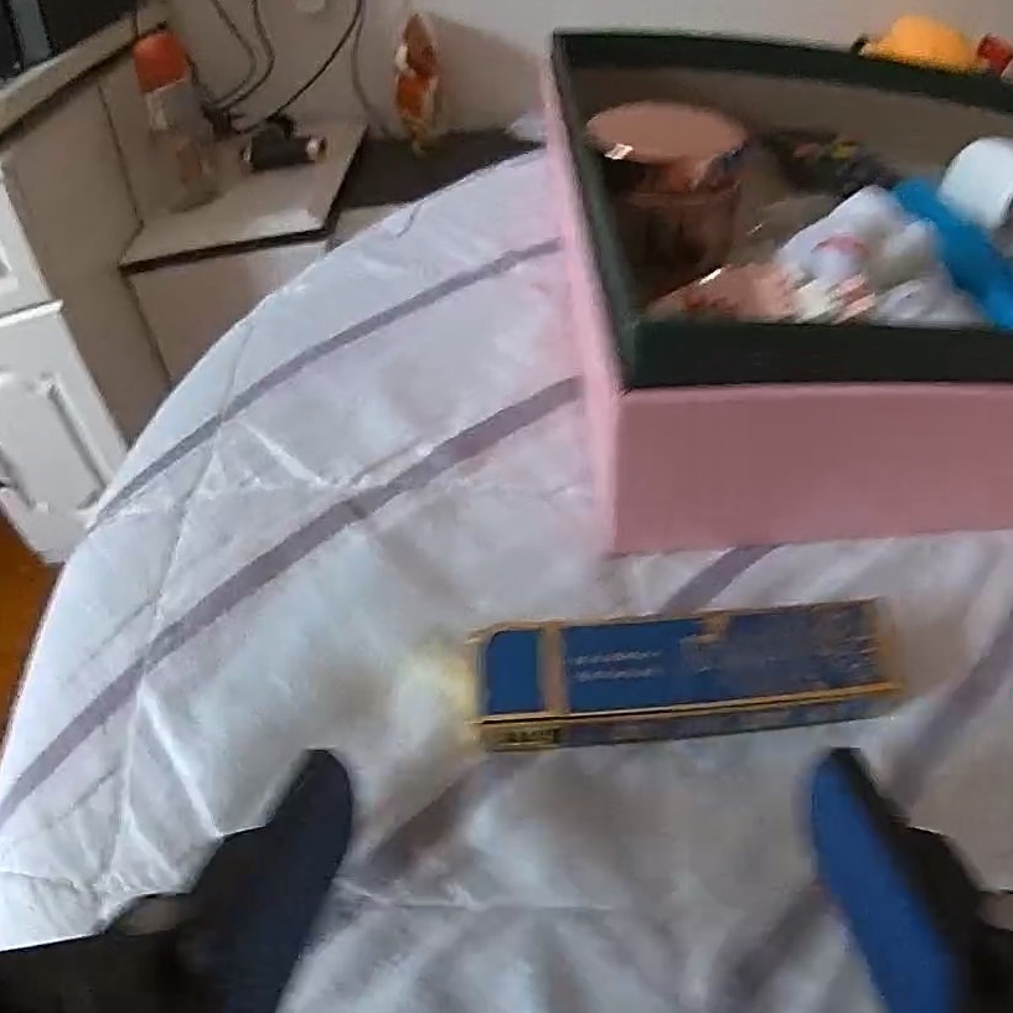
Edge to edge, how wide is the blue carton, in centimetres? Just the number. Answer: 2.2
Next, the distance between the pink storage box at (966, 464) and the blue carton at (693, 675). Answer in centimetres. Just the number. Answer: 8.1
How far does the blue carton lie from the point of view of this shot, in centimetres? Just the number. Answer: 13.1
